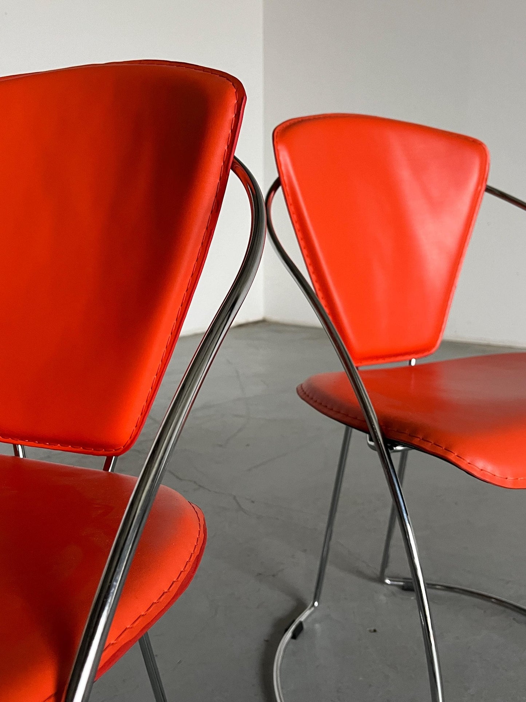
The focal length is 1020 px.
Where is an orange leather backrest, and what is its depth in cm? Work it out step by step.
Location: (381, 224)
Edges: (358, 114), (408, 356)
Size in pixels = √((408 − 358)² + (356 − 114)²) = 247 px
Actual size ≈ 40.6 cm
Depth = focal length × actual size / size in pixels = 1020 × 40.6 / 247 = 167.7 cm
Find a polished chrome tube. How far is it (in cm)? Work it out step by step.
Location: (332, 514)
Edges: (315, 606), (348, 427)
Size in pixels = √((348 − 315)² + (606 − 427)²) = 182 px
Actual size ≈ 29.9 cm
Depth = focal length × actual size / size in pixels = 1020 × 29.9 / 182 = 167.6 cm
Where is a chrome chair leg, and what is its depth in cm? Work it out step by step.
Location: (392, 517)
Edges: (381, 582), (407, 448)
Size in pixels = √((407 − 381)² + (582 − 448)²) = 136 px
Actual size ≈ 23.9 cm
Depth = focal length × actual size / size in pixels = 1020 × 23.9 / 136 = 179.2 cm
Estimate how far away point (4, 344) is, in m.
1.29
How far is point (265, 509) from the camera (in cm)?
216.4
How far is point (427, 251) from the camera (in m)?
1.73
